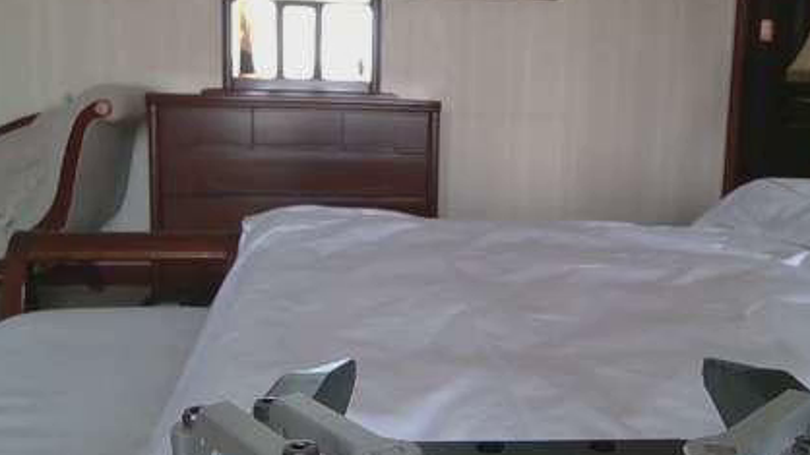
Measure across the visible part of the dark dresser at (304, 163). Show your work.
Actual span ≈ 113.6 cm
Opposite edges: (149, 161), (436, 165)
Span in the image = sqrt((436 - 149)^2 + (165 - 161)^2) = 287 px
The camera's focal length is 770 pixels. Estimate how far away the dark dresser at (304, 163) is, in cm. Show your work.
Distance from the camera = focal length * actual span / span in the image = 770 * 113.6 / 287 = 304.8 cm
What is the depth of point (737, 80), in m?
3.876
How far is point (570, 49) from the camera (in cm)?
376.3
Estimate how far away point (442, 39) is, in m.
3.631
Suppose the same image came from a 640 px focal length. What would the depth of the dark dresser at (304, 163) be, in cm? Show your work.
Distance from the camera = focal length * actual span / span in the image = 640 * 113.6 / 287 = 253.3 cm
